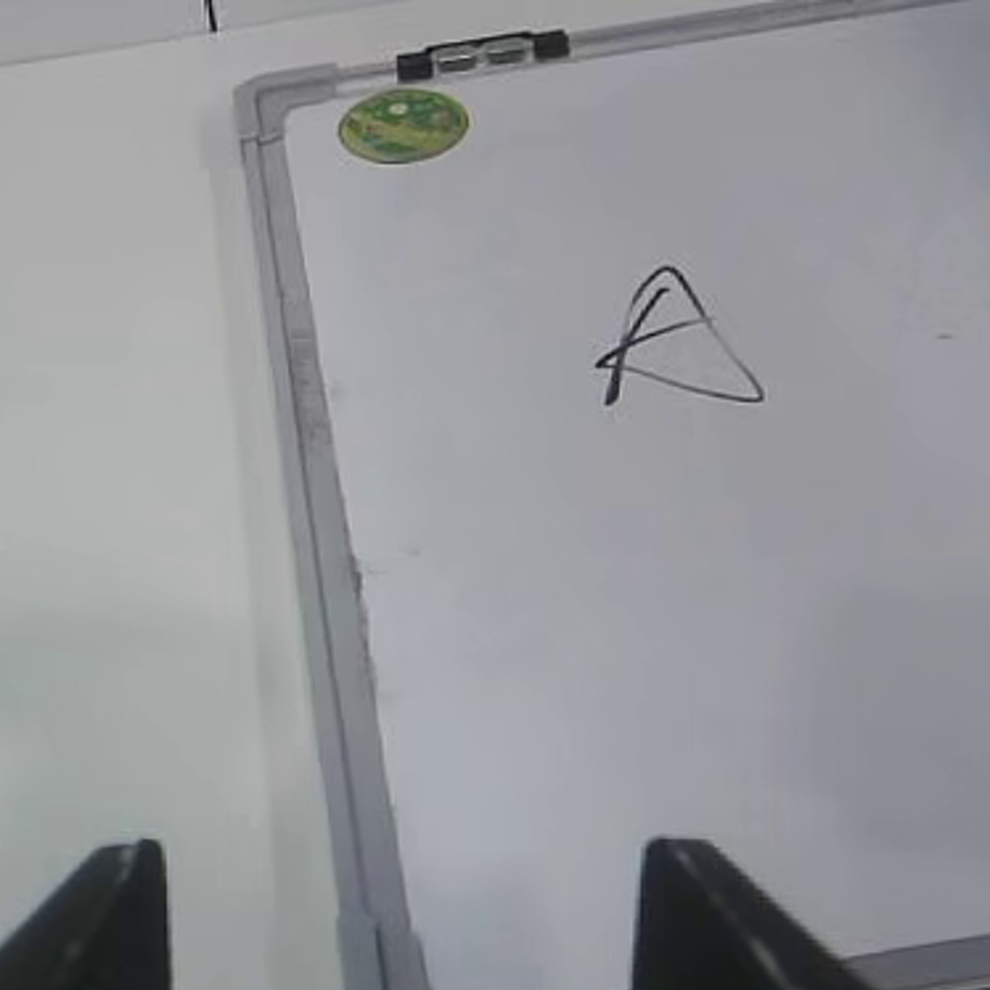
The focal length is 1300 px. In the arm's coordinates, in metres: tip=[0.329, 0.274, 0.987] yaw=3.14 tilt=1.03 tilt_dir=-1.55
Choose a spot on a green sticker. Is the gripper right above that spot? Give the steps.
Green sticker: at (403, 125)
Going straight down, the gripper lands: below the picture
Offset right in the picture ≈ -0.002 m
Offset up in the picture ≈ 0.362 m
Picture right, in the arm's axes = (cos(yaw), sin(yaw)) = (cos(3.14), sin(3.14)) = (-1.000, 0.002)
Picture up, in the arm's axes = (-sin(yaw), cos(yaw)) = (-0.002, -1.000)
Move = offset right * picture right + offset up * picture up = -0.002 * (-1.000, 0.002) + 0.362 * (-0.002, -1.000) = (0.001, -0.362) m
New position = tip + move = (0.329, 0.274) + (0.001, -0.362) = (0.330, -0.088) m
Distance to move = sqrt(0.001^2 + (-0.362)^2) = 0.362 m
Lined up (within 0.02 m)? 0.362 >= 0.02, so no
